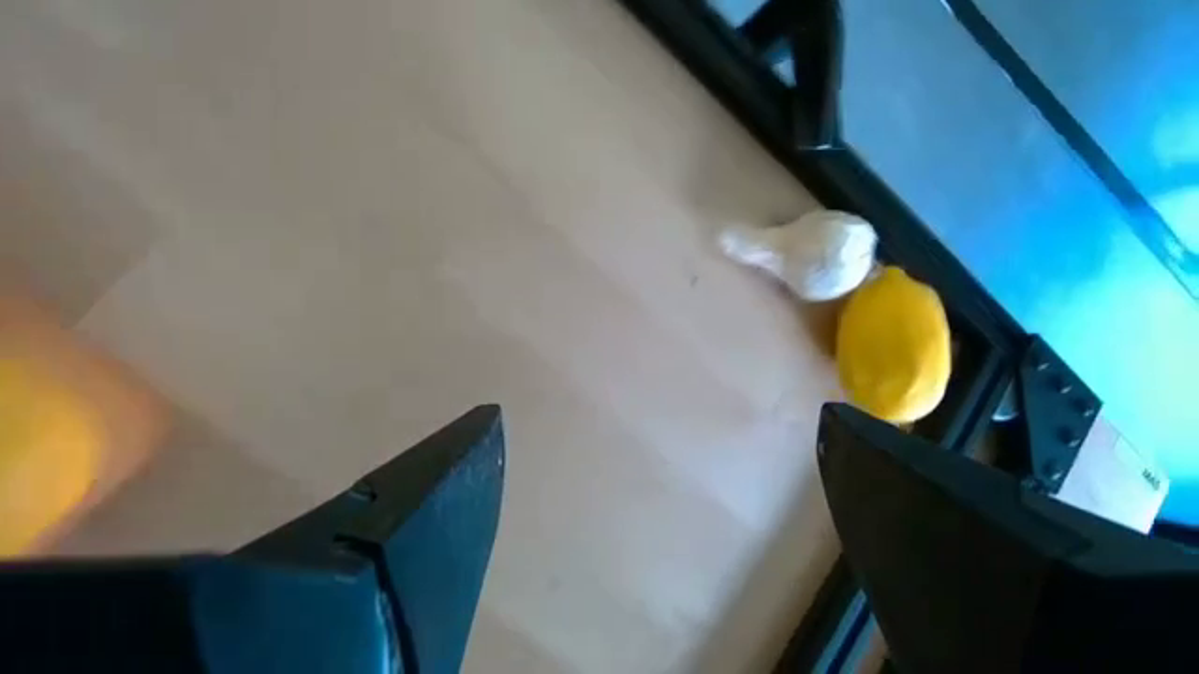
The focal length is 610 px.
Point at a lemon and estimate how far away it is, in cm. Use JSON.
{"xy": [894, 343], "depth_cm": 27.3}
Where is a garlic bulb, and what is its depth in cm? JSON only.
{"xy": [810, 249], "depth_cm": 26.8}
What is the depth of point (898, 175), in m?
0.324
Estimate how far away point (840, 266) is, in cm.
26.6
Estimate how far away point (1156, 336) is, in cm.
39.0
